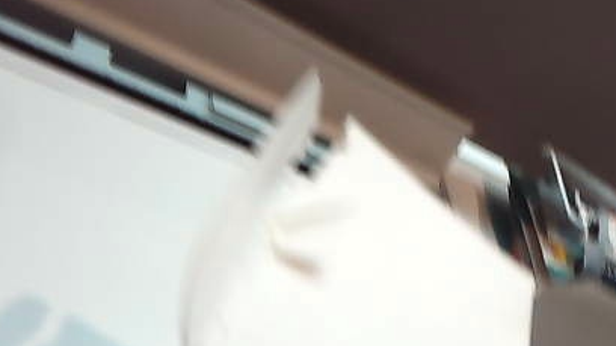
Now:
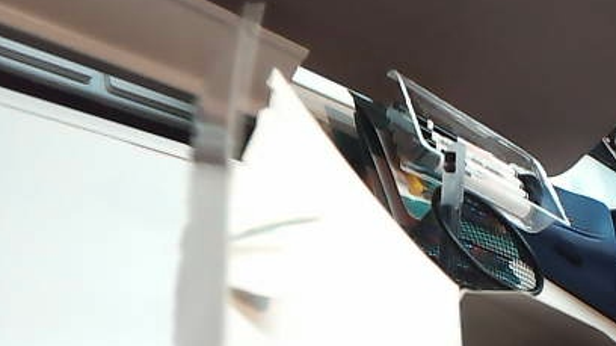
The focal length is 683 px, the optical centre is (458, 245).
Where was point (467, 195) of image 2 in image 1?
[609, 267]
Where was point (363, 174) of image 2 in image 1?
[510, 240]
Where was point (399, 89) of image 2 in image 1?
[551, 163]
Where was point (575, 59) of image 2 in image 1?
out of view
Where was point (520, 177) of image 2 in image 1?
out of view
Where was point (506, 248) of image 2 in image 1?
out of view
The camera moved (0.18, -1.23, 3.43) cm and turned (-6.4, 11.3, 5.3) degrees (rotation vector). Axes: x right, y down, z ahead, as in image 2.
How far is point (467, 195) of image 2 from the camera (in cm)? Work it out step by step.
Match in image 1: (609, 267)
Lens distortion: small
Without the rotation = (609, 267) rotated by (6.4, -11.3, -5.3) degrees = (470, 183)
Disparity in y = 183 − 195 = -12 px
Pixels from centre = 183 − 245 = -62 px
Depth = (focal length × move down − pixels from centre × move ahead) ÷ disparity = (683 × (-1.23) − (-62) × 3.43) ÷ (-12) = (-840.09 − (-212.66)) ÷ (-12) = -627.43 ÷ (-12) = 52.3 cm
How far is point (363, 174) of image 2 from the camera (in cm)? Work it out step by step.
Match in image 1: (510, 240)
Lens distortion: small
Without the rotation = (510, 240) rotated by (6.4, -11.3, -5.3) degrees = (370, 164)
Disparity in y = 164 − 174 = -10 px
Pixels from centre = 164 − 245 = -81 px
Depth = (focal length × move down − pixels from centre × move ahead) ÷ disparity = (683 × (-1.23) − (-81) × 3.43) ÷ (-10) = (-840.09 − (-277.83)) ÷ (-10) = -562.26 ÷ (-10) = 56.2 cm
